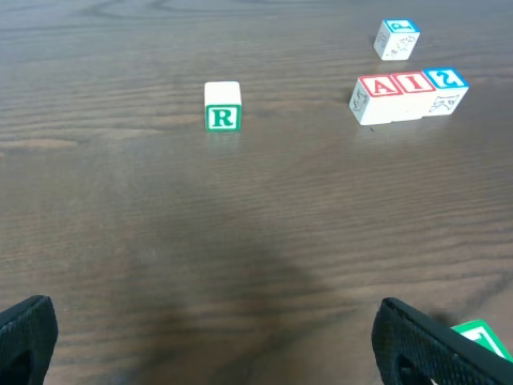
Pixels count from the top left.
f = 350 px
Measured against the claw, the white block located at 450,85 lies right.
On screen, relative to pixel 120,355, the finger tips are higher.
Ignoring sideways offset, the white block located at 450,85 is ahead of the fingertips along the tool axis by 0.23 m.
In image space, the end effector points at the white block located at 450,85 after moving up.
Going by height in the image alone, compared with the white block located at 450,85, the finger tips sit lower.
